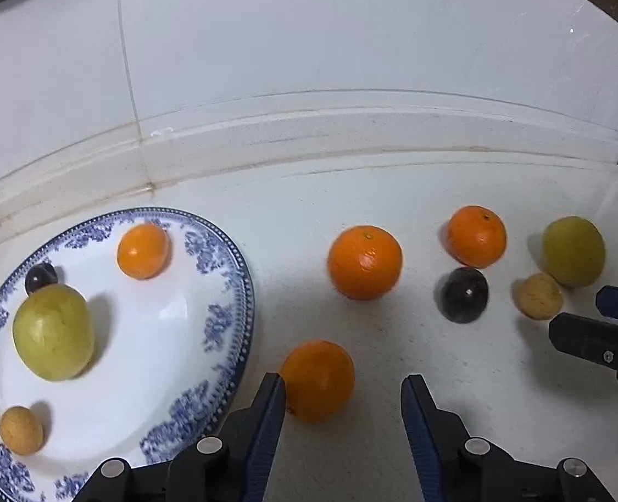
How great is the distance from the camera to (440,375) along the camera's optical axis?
0.147 m

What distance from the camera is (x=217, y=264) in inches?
7.57

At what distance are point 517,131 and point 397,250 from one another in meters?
0.302

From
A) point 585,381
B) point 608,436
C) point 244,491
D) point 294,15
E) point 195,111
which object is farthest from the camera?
point 195,111

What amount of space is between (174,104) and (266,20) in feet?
0.342

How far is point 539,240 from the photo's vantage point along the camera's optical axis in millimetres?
228

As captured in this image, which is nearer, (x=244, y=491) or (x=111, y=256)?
(x=244, y=491)

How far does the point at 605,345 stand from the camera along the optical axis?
3.67 inches

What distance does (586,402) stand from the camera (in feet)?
0.406

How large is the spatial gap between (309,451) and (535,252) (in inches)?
8.50

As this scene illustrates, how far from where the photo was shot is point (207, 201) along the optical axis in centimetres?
26.5

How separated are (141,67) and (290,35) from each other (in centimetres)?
12.6

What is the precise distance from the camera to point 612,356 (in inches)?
3.49

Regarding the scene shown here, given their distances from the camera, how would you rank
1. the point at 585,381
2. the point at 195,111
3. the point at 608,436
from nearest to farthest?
1. the point at 608,436
2. the point at 585,381
3. the point at 195,111

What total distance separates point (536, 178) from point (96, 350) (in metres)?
0.429

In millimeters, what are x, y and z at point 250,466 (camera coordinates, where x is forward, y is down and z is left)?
(66, 49, 15)

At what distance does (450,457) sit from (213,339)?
12.0 cm

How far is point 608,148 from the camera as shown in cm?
38.5

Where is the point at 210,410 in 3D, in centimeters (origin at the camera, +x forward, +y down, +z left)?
(12.4, 6.4, 4.2)

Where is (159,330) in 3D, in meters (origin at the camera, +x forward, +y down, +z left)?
(0.166, 0.040, 0.082)

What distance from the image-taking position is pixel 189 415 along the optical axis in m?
0.123

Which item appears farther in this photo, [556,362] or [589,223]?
[589,223]

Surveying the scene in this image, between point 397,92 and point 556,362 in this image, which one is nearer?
point 556,362
